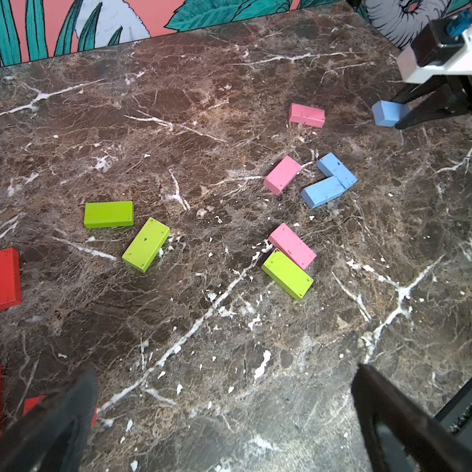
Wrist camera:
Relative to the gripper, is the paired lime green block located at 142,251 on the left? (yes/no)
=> Yes
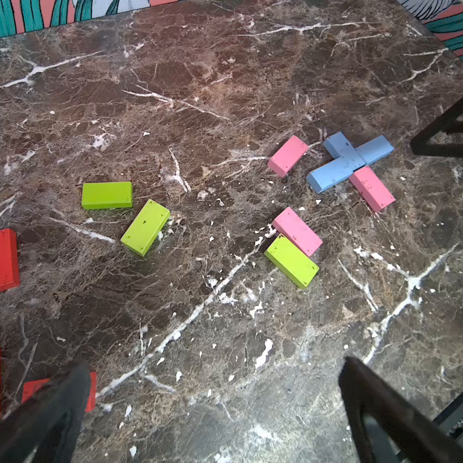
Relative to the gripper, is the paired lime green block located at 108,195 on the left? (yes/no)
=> Yes
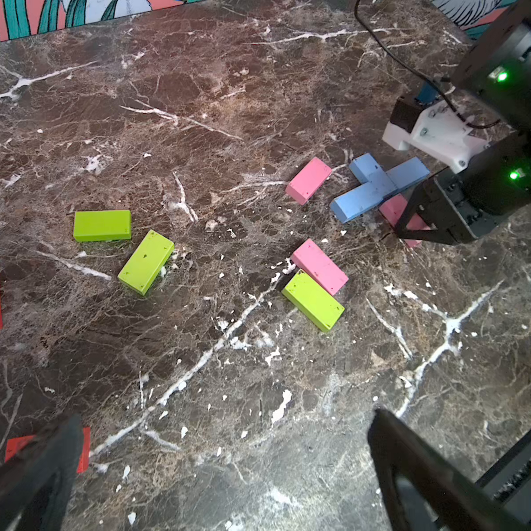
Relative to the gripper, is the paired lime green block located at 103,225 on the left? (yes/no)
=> Yes
